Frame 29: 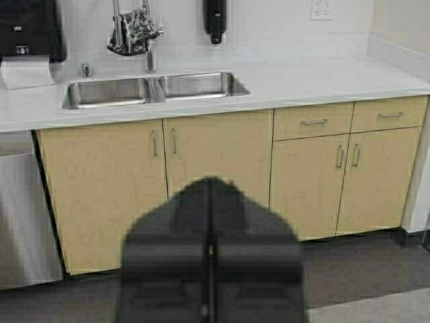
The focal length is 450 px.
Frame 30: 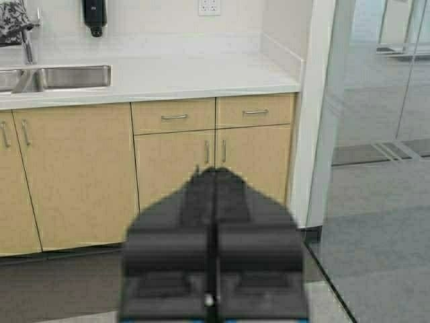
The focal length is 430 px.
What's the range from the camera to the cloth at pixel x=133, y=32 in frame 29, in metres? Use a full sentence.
The distance between the lens and the cloth at pixel x=133, y=32 in frame 29 is 1.83 m.
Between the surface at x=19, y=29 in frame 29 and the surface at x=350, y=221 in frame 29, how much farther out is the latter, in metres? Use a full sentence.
The front-to-back separation from the surface at x=19, y=29 in frame 29 back to the surface at x=350, y=221 in frame 29 is 0.31 m.
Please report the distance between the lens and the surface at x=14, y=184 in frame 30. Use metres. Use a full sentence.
The distance from the camera to the surface at x=14, y=184 in frame 30 comes out to 1.69 m.
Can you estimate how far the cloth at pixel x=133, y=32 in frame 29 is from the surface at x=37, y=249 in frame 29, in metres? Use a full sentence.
Measured in 3D, the distance from the surface at x=37, y=249 in frame 29 to the cloth at pixel x=133, y=32 in frame 29 is 0.95 m.
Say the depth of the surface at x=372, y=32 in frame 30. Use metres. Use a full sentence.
Seen from the camera, the surface at x=372, y=32 in frame 30 lies at a depth of 1.52 m.
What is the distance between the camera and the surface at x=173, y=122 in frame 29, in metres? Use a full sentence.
From the lens, the surface at x=173, y=122 in frame 29 is about 1.64 m away.
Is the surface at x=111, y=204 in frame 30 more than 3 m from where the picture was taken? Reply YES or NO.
NO
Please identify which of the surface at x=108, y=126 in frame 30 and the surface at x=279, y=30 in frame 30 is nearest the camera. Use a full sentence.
Between the surface at x=108, y=126 in frame 30 and the surface at x=279, y=30 in frame 30, the one that comes first in depth is the surface at x=108, y=126 in frame 30.
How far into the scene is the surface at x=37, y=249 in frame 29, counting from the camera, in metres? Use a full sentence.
Seen from the camera, the surface at x=37, y=249 in frame 29 lies at a depth of 1.75 m.
